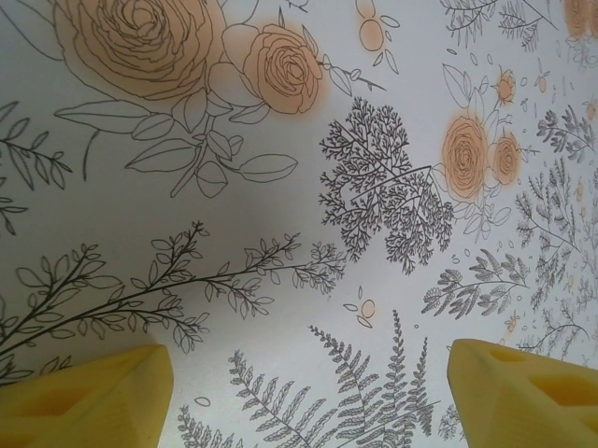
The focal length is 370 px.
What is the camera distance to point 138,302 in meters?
0.09

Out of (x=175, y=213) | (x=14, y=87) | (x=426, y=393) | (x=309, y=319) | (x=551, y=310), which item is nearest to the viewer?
(x=14, y=87)

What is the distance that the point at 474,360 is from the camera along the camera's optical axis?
0.261 ft

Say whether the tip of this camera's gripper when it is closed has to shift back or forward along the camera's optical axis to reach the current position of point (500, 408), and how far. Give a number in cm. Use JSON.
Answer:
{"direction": "back", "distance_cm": 2.4}

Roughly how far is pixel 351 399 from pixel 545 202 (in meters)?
0.19

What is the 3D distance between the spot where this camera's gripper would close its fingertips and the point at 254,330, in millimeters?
24

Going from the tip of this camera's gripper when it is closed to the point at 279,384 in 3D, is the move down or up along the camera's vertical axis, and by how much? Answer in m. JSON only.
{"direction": "down", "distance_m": 0.017}

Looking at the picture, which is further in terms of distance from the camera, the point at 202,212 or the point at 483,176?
the point at 483,176

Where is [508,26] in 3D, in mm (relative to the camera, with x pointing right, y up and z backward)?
(110, 106, -192)

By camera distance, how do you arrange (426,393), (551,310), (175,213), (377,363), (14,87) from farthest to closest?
(551,310) → (426,393) → (377,363) → (175,213) → (14,87)

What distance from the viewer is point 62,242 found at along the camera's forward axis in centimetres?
8.0

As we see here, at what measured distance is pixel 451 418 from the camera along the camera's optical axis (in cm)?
18.2

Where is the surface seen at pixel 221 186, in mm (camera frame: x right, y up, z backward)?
(-22, 11, -102)

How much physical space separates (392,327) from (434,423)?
63 mm

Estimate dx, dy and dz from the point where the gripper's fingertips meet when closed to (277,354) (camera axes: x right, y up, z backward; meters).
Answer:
(-0.010, -0.007, -0.023)

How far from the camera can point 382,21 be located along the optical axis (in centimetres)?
13.5

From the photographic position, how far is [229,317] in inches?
4.15

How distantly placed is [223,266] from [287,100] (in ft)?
0.18

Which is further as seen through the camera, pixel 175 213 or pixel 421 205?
pixel 421 205

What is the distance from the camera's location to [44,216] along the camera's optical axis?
3.06 inches

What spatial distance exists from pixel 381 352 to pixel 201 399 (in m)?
0.07

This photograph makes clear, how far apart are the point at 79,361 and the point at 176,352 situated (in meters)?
0.02

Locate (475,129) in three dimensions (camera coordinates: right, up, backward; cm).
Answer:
(8.5, 4.7, -17.8)

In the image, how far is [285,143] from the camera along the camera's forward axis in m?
0.11

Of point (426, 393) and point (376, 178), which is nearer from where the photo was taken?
point (376, 178)

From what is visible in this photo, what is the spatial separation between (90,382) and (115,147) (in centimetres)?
5.1

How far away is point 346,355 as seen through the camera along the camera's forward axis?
0.441 feet
